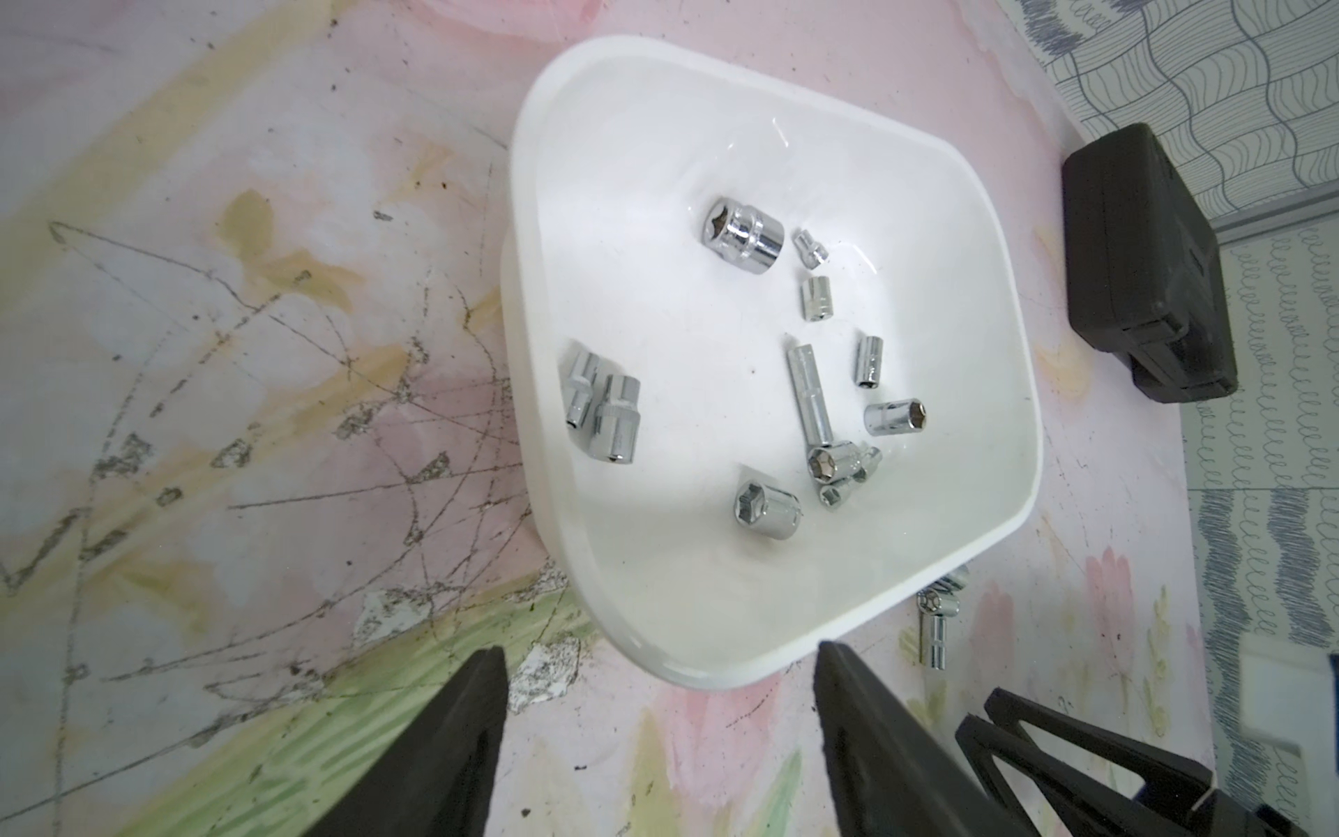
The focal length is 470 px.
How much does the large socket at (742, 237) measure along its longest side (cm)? About 3.6 centimetres.
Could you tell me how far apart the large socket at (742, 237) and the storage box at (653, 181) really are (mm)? I get 45 millimetres.
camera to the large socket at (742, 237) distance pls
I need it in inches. Maybe 8.1 inches.
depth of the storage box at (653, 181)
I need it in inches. 7.4 inches from the camera.
